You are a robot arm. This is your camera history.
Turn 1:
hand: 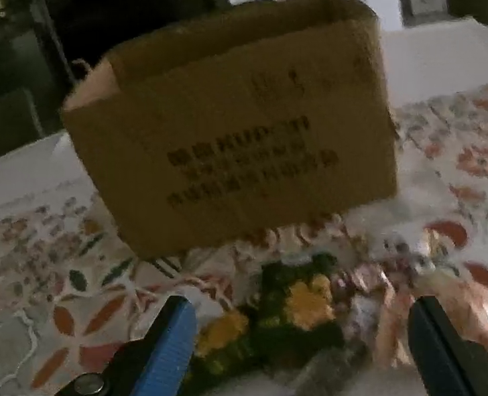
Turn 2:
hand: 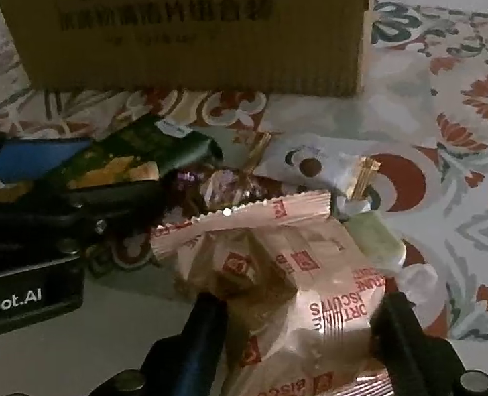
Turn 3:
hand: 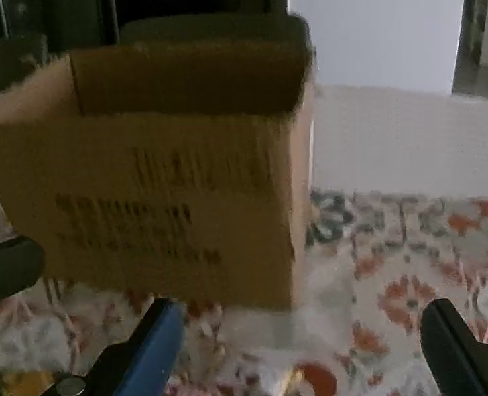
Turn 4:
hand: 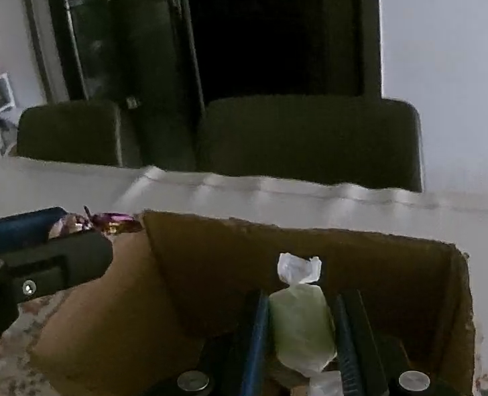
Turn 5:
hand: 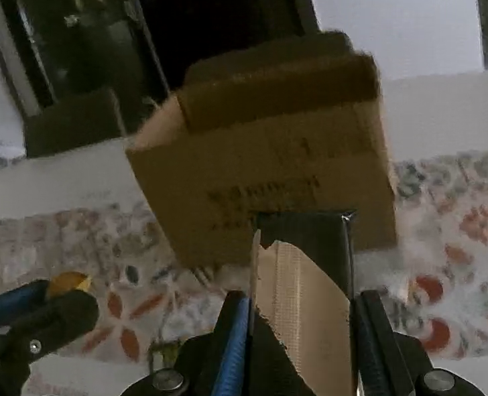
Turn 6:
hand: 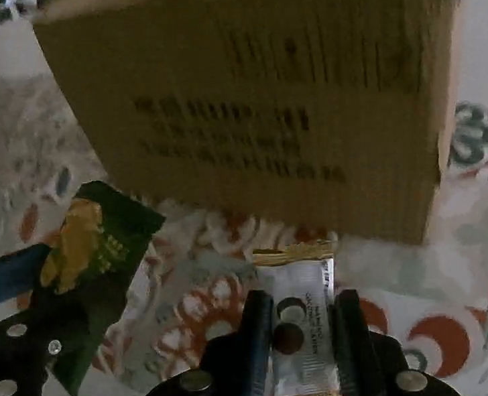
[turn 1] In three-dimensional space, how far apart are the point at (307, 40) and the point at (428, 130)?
It's about 20.8 cm.
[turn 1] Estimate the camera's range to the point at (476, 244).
About 25.6 cm from the camera.
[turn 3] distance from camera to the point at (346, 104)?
57.7 cm or so.
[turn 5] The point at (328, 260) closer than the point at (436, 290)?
Yep
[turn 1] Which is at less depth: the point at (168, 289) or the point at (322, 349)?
I'd say the point at (322, 349).
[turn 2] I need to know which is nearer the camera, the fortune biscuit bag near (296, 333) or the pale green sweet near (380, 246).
The fortune biscuit bag.
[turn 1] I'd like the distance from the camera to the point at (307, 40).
About 24.4 cm.
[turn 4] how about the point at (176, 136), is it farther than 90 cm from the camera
Yep
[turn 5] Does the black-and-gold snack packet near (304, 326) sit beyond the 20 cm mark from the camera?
Nope
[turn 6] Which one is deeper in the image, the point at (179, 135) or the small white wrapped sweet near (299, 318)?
The point at (179, 135) lies farther out.
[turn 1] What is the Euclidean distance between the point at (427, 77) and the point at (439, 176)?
It comes to 22.4 cm.
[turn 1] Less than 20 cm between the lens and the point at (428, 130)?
Nope
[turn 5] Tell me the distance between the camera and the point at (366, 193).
It's roughly 33.8 cm from the lens.
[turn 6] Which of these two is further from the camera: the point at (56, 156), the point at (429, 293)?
The point at (56, 156), by depth.
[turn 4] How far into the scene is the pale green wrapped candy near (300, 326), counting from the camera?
The pale green wrapped candy near (300, 326) sits about 11.4 cm away.
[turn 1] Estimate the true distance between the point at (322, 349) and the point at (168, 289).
About 14.9 cm.
